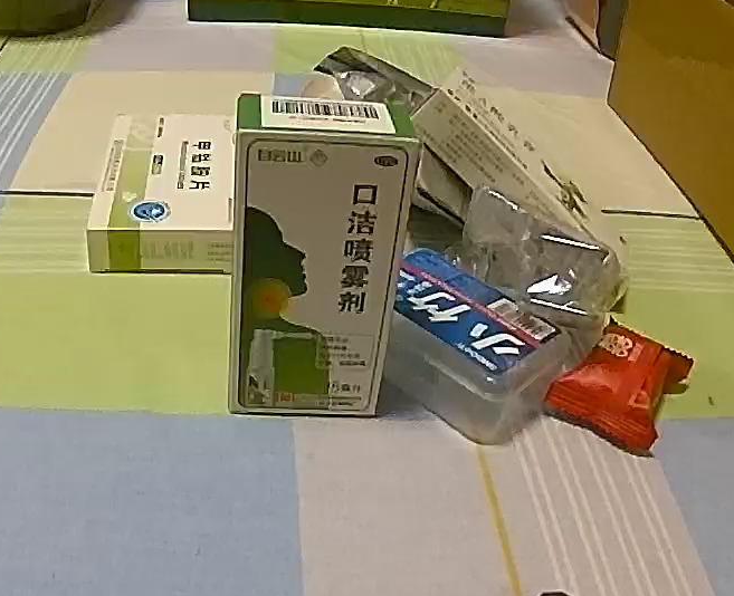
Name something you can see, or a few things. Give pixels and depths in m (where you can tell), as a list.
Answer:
- red snack packet (618, 386): 0.317 m
- flat white-green box (160, 196): 0.374 m
- blue label (478, 347): 0.307 m
- upright green-and-white spray box (324, 258): 0.271 m
- long white box (495, 146)

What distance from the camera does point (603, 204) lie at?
19.00 inches

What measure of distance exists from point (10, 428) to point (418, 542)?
0.491 ft

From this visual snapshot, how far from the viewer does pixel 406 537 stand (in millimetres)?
266

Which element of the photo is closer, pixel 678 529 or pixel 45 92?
pixel 678 529

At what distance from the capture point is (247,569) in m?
0.24

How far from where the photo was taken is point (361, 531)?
0.27 metres

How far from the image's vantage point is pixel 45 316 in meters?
0.33

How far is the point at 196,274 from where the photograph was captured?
0.37 metres

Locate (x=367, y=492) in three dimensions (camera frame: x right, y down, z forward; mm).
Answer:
(1, 67, 280)

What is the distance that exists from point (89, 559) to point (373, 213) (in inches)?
5.56

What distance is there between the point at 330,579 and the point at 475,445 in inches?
3.41

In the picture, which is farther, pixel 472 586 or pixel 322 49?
pixel 322 49

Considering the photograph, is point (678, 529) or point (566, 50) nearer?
point (678, 529)

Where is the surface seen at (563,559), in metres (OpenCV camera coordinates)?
(0.069, 0.087, 0.269)

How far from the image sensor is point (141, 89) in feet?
1.73

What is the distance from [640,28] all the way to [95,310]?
41.7 cm

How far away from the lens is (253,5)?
66.6 centimetres
